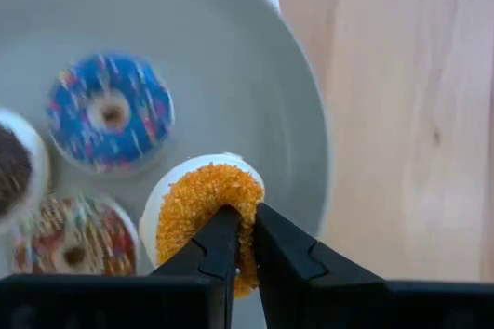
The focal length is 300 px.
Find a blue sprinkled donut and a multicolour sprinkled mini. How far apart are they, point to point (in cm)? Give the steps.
Blue sprinkled donut: pixel (109, 111), depth ≈ 11.3 cm
Multicolour sprinkled mini: pixel (74, 241), depth ≈ 10.6 cm
Difference in the image plane ≈ 4.8 cm
Depth difference = 11.3 - 10.6 = 0.7 cm
Total distance = √(difference in the image plane² + depth difference²) = √(4.8² + 0.7²) = 4.9 cm
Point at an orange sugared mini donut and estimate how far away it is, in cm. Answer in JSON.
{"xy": [204, 210], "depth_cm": 9.6}
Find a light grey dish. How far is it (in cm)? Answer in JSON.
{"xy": [280, 115], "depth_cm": 13.3}
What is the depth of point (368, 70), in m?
0.155
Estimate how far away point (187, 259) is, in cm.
6.5
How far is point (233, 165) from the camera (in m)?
0.100
